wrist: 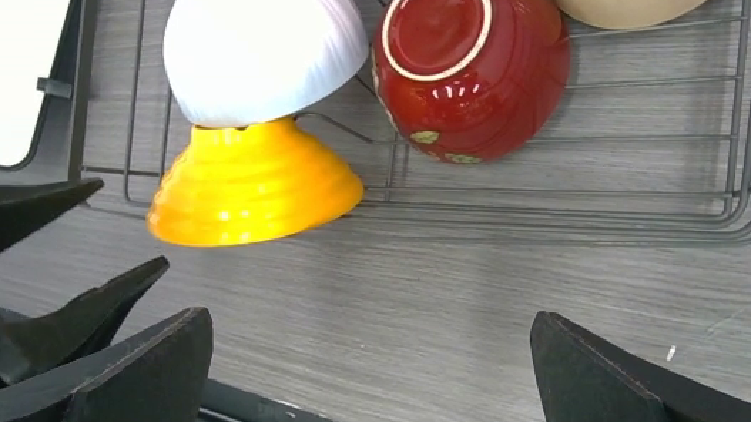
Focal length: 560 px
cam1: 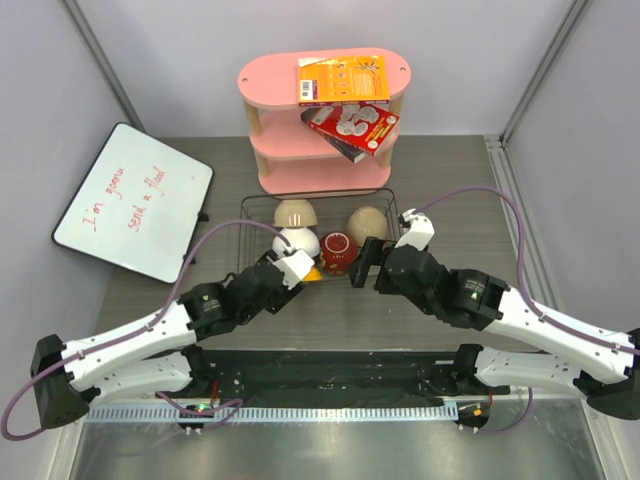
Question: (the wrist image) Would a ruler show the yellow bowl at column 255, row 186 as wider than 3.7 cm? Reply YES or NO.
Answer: YES.

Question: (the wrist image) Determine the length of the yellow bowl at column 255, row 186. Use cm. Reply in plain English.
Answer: Probably 11.2 cm.

